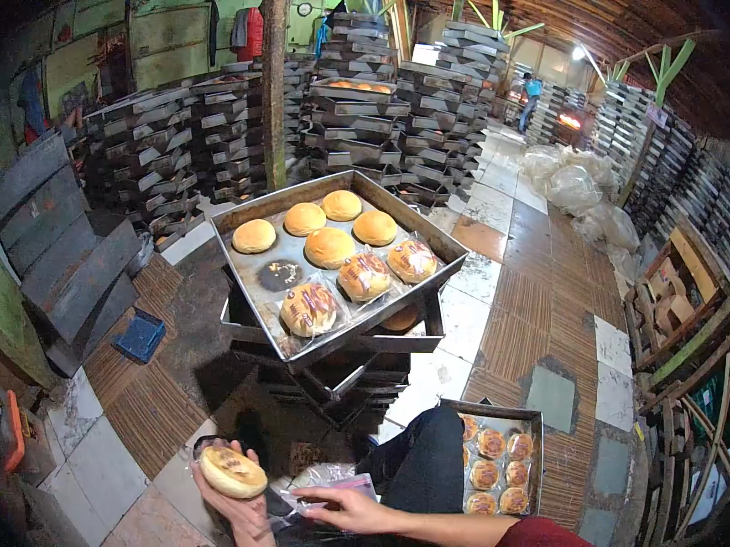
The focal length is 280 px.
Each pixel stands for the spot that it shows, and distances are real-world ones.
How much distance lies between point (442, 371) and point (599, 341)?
1103 mm

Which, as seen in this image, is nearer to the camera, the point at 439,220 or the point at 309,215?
the point at 309,215

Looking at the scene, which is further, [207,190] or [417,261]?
[207,190]

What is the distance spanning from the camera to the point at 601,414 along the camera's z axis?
889mm

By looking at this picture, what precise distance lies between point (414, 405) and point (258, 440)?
60.1 cm

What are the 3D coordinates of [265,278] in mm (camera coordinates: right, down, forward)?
(-191, 10, 515)

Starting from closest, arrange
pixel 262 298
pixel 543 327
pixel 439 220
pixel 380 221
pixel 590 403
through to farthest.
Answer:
pixel 262 298, pixel 380 221, pixel 590 403, pixel 543 327, pixel 439 220

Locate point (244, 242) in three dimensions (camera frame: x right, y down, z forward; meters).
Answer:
(-0.250, -0.065, 0.543)

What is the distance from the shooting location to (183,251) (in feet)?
4.59

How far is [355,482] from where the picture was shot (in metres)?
0.45

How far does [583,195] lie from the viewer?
2.00 meters

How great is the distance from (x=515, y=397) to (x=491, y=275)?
741mm

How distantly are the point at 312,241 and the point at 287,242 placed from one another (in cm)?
6.7

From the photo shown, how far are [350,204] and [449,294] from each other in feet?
2.88

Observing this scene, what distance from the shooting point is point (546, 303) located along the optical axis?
4.599 ft

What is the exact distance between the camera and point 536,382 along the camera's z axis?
41.09 inches

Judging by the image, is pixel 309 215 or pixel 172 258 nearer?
pixel 309 215

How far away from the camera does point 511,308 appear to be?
52.90 inches

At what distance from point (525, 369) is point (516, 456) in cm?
51.8

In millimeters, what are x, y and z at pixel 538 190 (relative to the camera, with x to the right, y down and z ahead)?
(1821, -877, 2433)

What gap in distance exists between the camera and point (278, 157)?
1395mm

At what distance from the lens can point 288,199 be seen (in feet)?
2.16

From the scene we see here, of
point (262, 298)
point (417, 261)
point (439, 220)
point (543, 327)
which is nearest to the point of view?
point (262, 298)
